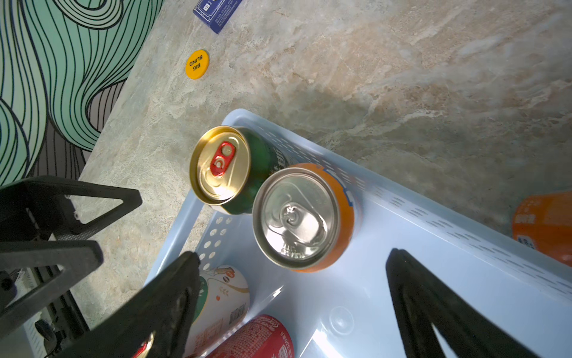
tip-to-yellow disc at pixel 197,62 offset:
Left by 169 mm, up by 98 mm, forward by 346 mm
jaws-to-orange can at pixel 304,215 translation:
Right by 8 mm, up by 20 mm, forward by 29 mm
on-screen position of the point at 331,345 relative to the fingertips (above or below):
Below
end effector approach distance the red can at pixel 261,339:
40 mm
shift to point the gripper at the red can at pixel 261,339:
Left by 27 mm, down by 118 mm
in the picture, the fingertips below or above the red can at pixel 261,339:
Above
